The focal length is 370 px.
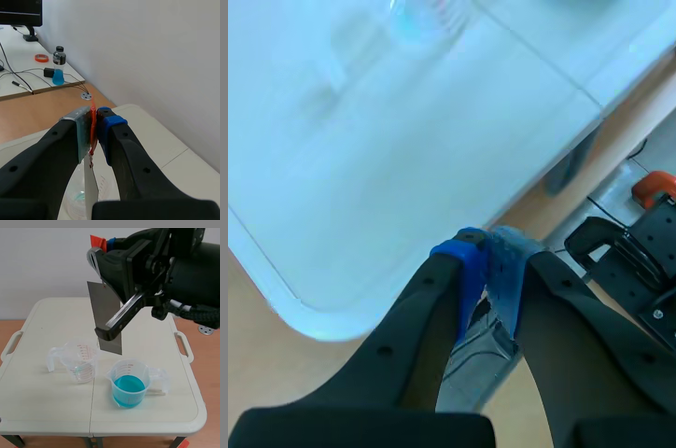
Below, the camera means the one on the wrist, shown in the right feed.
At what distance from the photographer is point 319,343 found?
1.632ft

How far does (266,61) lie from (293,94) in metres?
0.043

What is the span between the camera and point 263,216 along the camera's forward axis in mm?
287

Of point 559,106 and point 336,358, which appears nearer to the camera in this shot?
point 559,106

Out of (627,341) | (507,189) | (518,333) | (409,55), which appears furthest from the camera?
(409,55)

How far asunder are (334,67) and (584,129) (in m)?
0.202

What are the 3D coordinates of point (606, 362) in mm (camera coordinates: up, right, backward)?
(-26, 29, -68)

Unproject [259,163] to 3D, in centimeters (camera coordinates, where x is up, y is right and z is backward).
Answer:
(4.9, -15.6, -29.6)

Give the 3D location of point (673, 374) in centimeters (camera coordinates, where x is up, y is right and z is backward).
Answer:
(-2.6, 3.8, -6.2)

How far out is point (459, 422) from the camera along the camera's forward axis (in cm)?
4.6

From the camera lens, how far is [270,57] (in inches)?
12.30

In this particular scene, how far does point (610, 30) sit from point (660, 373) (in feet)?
0.879

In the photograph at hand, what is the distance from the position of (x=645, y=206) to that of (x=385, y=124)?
378 millimetres

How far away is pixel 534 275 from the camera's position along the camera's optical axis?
99 mm

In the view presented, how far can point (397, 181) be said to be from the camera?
0.273 meters

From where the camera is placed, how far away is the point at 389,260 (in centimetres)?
26.4

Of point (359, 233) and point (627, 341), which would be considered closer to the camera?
point (627, 341)

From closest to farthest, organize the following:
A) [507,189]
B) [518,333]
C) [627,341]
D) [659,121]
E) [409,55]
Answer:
[627,341] → [518,333] → [507,189] → [409,55] → [659,121]

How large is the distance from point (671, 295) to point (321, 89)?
0.405 m

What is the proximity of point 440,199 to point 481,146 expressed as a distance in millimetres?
48

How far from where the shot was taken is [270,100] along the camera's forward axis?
0.305 metres

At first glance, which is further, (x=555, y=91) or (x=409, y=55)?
(x=409, y=55)

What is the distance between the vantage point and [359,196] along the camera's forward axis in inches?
10.89
